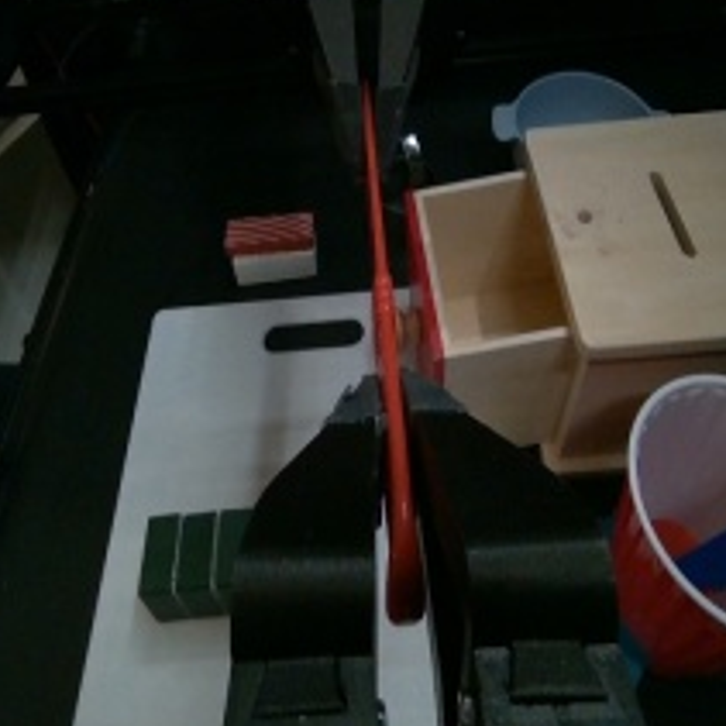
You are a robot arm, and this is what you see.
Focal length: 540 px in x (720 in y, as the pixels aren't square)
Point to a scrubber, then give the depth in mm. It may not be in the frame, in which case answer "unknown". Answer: unknown
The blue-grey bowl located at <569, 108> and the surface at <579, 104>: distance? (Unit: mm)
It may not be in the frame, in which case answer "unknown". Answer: 10 mm
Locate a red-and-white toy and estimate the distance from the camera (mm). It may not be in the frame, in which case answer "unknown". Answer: <273, 246>, 430 mm
